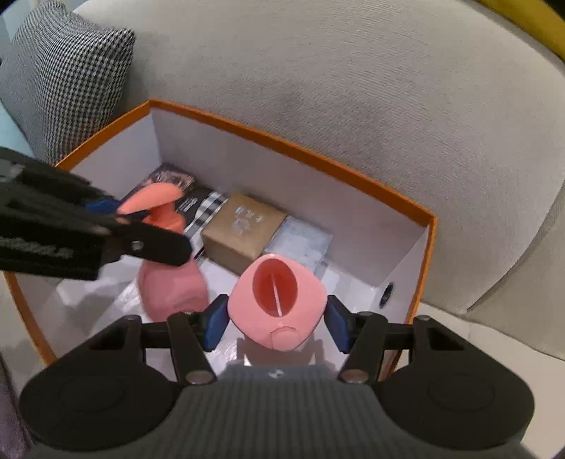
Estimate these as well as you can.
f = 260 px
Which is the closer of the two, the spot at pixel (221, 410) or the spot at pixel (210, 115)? Comparing the spot at pixel (221, 410) and the spot at pixel (210, 115), the smaller distance from the camera belongs to the spot at pixel (221, 410).
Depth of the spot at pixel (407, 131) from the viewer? The distance from the camera to the spot at pixel (407, 131) comes out to 15.7 centimeters.
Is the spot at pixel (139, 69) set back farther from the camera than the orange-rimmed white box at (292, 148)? Yes
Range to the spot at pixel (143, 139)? From the viewpoint of this photo, the spot at pixel (143, 139) is 24.9 centimeters away.
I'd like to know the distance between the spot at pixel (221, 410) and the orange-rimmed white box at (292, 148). The distance from the spot at pixel (221, 410) to the orange-rimmed white box at (292, 148) is 17.7 centimeters.
